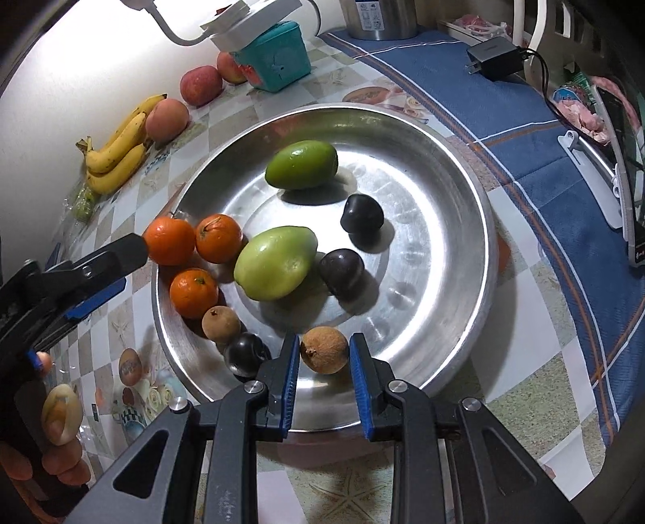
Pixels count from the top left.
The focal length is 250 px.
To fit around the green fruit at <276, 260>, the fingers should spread 2 inches.
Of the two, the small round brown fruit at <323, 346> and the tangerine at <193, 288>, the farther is the tangerine.
